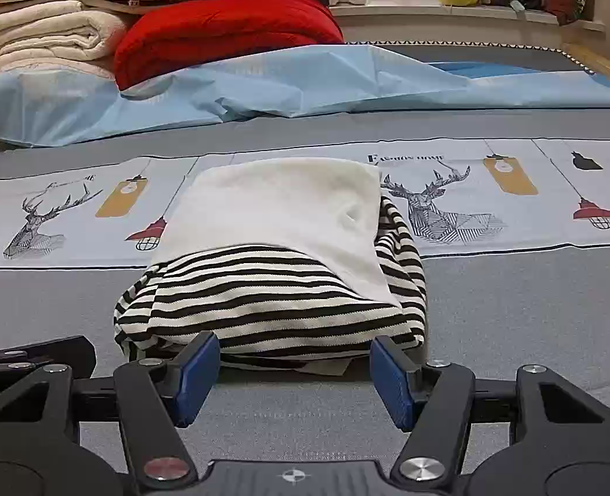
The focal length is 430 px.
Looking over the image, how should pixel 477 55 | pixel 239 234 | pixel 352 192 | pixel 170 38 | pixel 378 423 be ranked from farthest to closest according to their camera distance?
pixel 477 55
pixel 170 38
pixel 352 192
pixel 239 234
pixel 378 423

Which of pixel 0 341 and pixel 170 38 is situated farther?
pixel 170 38

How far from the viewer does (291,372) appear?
1.203ft

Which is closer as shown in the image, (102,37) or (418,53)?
(102,37)

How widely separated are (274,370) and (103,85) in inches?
36.38

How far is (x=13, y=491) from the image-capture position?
0.044 meters

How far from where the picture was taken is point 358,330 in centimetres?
32.9

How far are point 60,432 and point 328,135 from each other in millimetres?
757

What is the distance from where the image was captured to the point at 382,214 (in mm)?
466

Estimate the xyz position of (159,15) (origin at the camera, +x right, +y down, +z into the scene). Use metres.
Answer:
(-0.354, -0.570, 0.916)

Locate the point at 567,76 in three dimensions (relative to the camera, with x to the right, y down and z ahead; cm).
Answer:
(72.3, -46.8, 97.0)

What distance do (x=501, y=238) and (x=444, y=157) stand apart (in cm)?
22.6

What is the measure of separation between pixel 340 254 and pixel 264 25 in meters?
0.700

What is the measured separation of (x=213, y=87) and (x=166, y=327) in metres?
0.709

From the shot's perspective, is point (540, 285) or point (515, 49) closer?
point (540, 285)

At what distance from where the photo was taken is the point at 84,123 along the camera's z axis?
0.948 m

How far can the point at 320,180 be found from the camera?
48.6 centimetres

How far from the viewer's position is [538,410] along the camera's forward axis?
0.226 feet

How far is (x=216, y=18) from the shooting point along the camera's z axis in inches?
33.99

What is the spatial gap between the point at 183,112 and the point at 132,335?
0.702 m

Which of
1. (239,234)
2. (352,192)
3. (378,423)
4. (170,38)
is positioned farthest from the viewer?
(170,38)

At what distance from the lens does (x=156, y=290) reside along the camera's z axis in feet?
1.185

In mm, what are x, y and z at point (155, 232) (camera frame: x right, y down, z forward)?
(-205, -22, 574)
